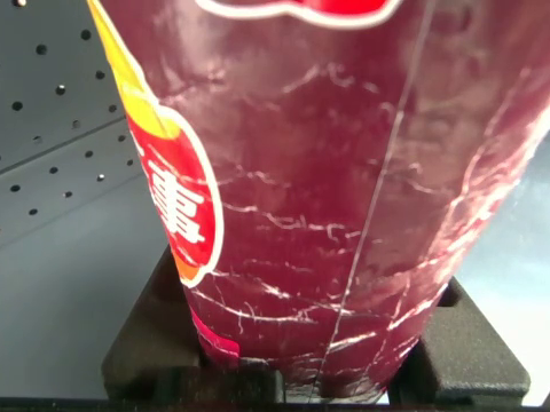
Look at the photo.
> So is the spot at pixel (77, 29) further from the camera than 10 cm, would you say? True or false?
true
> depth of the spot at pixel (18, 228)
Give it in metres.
0.242 m, roughly.
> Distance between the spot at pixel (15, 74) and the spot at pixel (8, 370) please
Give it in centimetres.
Best guess: 16.1 cm.
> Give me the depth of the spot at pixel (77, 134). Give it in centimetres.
23.5 cm.
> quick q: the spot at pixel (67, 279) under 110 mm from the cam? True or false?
false
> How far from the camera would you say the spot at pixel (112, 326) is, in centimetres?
Around 21.9 cm.
